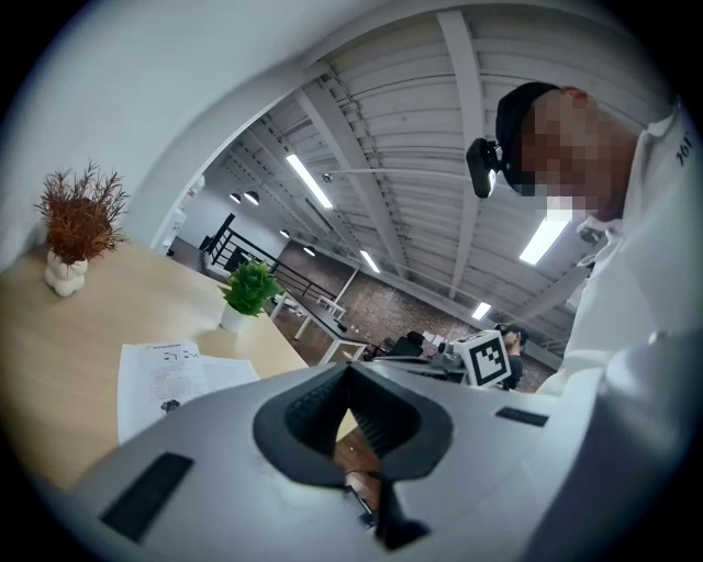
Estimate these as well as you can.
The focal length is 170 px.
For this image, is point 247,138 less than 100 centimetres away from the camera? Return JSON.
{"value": false}
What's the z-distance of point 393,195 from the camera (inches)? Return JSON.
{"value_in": 101}
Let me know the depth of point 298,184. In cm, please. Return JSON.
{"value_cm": 365}
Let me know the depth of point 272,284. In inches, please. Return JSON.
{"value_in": 22}
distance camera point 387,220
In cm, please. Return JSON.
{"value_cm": 305}
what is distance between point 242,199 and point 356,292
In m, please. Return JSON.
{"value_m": 4.53}
